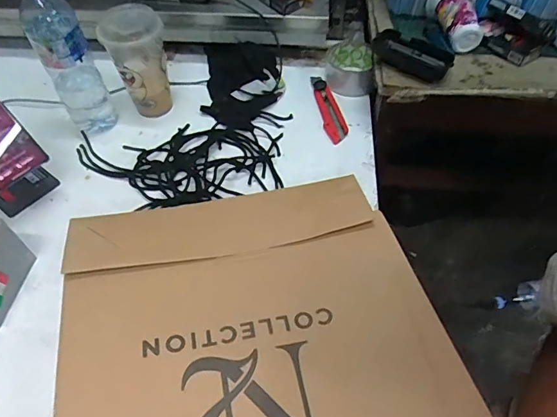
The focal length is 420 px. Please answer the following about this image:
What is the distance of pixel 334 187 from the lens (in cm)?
50.9

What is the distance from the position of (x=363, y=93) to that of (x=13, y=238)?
53.8 centimetres

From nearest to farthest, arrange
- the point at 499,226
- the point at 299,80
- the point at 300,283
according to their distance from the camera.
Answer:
1. the point at 300,283
2. the point at 299,80
3. the point at 499,226

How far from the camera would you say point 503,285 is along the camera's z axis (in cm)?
131.4

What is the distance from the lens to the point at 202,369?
1.273 feet

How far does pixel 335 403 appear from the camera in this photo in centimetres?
38.0

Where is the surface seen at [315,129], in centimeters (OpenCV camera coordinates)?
(5.7, -12.4, 66.3)

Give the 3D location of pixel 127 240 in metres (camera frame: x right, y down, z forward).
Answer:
(-0.162, 0.034, 0.454)

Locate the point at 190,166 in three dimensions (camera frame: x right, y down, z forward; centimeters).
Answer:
(-12.6, -6.0, 61.1)

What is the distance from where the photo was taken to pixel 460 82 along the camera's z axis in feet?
1.890

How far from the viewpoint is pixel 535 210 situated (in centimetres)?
121.8

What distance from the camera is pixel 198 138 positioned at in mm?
642

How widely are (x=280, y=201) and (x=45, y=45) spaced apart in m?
0.363

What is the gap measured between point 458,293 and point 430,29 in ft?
3.071

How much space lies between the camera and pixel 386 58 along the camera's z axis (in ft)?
1.950

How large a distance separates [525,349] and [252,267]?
891mm

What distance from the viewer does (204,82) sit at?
729 millimetres

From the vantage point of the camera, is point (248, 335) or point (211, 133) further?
point (211, 133)

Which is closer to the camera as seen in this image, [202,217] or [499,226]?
[202,217]

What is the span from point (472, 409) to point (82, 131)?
0.637 meters

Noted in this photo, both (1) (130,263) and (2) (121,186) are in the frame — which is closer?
(1) (130,263)

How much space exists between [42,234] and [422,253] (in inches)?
42.82

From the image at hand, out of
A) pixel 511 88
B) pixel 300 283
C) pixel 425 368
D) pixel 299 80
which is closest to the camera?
pixel 425 368
